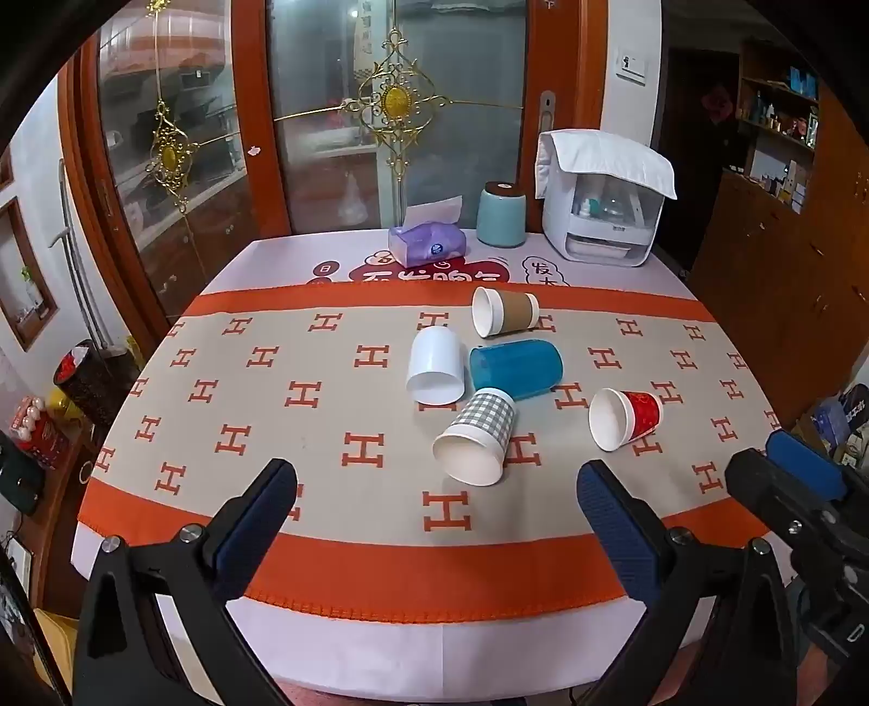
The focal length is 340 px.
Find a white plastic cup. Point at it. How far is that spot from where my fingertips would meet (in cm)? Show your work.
Where the fingertips would meet: pixel (432, 455), depth ≈ 13.1 cm
White plastic cup: pixel (436, 365), depth ≈ 36.6 cm
Ahead = object depth - fingertip depth = 36.6 - 13.1 = 23.5 cm
Right of the fingertips ≈ 0.4 cm
Down from the fingertips ≈ -3.8 cm
Total distance = sqrt(ahead^2 + right^2 + down^2) = sqrt(23.5^2 + 0.4^2 + (-3.8)^2) = 23.8 cm
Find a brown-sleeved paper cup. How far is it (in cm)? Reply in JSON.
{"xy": [505, 311], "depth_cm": 44.6}
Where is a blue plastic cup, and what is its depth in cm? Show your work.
Location: (516, 367)
Opposite edges: (511, 341), (521, 400)
Size in pixels = sqrt((521 - 511)^2 + (400 - 341)^2) = 60 px
Actual size ≈ 7.0 cm
Depth = focal length * actual size / size in pixels = 340 * 7.0 / 60 = 39.7 cm
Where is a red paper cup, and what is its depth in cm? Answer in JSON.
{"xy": [626, 418], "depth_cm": 30.9}
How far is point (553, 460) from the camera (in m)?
0.344
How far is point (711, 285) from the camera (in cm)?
154.7
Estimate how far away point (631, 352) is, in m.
0.467
